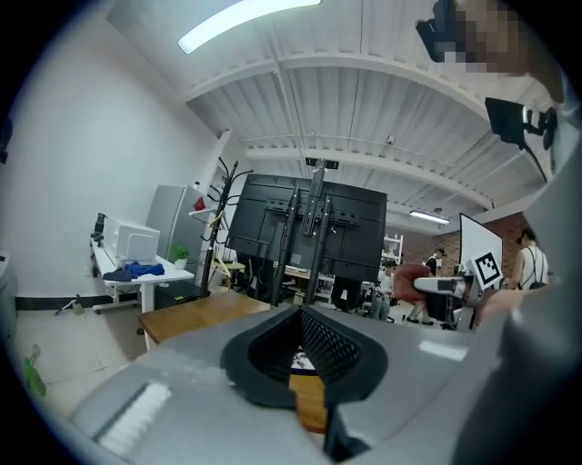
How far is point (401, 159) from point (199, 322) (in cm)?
286.0

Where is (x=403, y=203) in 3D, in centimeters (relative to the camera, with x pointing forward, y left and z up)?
(284.5, -276.2, 80.3)

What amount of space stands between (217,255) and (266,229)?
1.507 ft

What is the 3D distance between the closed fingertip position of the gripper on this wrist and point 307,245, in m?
0.798

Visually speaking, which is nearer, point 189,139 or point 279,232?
point 279,232

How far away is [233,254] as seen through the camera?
2481 mm

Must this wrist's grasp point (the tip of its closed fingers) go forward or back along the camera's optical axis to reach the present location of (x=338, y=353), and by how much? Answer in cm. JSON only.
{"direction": "back", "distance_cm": 4.9}

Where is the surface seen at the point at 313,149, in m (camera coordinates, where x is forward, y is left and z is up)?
(2.070, -0.344, 1.459)

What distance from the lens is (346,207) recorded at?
92.9cm

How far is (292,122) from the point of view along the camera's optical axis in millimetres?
1469

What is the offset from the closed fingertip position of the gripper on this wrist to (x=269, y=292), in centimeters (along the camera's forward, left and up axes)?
(142.8, 28.1, -62.2)

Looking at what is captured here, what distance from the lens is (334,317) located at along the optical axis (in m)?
0.085

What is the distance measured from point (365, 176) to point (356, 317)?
117.43 inches

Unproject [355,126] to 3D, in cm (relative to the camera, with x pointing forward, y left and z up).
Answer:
(144.0, -82.4, 145.1)

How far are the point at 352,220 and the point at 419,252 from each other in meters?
4.020

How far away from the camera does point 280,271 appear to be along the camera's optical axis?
811mm

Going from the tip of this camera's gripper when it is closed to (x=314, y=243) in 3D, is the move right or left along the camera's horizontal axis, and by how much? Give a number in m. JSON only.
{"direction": "right", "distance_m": 0.133}

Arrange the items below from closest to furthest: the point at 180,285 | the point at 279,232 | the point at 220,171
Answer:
the point at 279,232, the point at 180,285, the point at 220,171

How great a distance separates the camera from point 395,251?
291.3cm

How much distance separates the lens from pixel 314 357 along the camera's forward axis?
0.081m

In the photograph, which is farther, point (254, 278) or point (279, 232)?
point (254, 278)

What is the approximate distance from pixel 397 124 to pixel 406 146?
41.1 centimetres

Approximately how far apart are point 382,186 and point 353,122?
1.662 metres

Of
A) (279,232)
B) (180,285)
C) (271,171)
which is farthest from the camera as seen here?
(271,171)

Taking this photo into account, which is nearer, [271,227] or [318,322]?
[318,322]

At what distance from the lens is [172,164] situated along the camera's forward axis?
1.323m

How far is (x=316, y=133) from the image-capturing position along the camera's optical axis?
1.755 metres
